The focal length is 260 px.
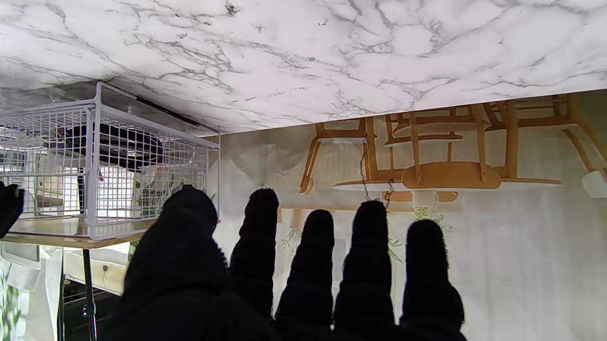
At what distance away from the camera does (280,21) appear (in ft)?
0.609

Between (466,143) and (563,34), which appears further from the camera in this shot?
(466,143)

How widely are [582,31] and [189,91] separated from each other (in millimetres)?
369

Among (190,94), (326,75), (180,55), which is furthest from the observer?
(190,94)

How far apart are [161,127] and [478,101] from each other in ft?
1.432

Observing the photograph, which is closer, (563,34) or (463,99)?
(563,34)

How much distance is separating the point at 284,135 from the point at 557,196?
589 millimetres

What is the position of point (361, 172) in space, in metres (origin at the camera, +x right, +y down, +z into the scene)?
(0.151, -0.021, 0.615)

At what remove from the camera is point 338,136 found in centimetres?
65.5

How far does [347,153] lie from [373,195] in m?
0.124

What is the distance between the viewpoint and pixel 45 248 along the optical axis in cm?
133.9

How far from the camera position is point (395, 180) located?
57.8 cm

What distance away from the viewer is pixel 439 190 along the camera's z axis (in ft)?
1.755

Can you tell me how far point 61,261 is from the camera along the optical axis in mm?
1288

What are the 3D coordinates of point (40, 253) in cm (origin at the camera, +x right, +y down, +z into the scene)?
(-137.4, 38.4, 135.9)

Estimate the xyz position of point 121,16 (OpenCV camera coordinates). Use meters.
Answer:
(-0.124, -0.116, 0.180)

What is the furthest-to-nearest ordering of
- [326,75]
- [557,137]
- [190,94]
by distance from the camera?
[557,137]
[190,94]
[326,75]

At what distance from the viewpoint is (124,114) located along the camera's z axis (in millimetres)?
319

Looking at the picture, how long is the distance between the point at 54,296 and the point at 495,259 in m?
1.861

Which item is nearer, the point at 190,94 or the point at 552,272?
the point at 190,94

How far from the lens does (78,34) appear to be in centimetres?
20.0

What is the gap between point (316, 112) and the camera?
39.6cm

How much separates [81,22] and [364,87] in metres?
0.261
